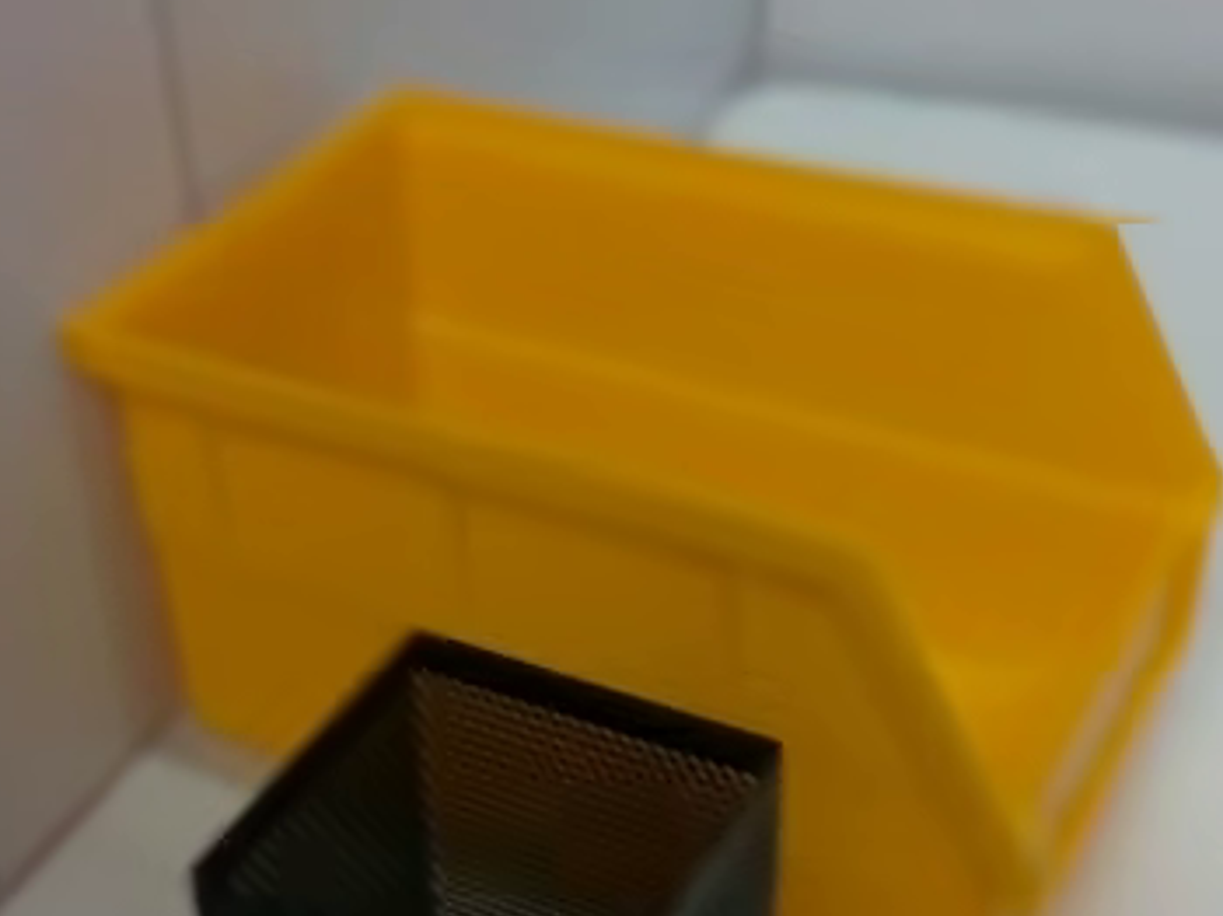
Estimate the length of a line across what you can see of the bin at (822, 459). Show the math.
True span ≈ 24.4 cm
Edge pixels: (127, 435), (1185, 632)
Span in pixels = √((1185 - 127)² + (632 - 435)²) = 1076 px
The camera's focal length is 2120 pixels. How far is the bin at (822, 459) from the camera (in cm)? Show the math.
Distance = focal length · true span / span in pixels = 2120 · 24.4 / 1076 = 48.1 cm
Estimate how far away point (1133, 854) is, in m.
0.484
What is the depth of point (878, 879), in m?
0.427
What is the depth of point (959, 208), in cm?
47.7
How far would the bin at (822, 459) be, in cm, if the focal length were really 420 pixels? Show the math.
Distance = focal length · true span / span in pixels = 420 · 24.4 / 1076 = 9.5 cm
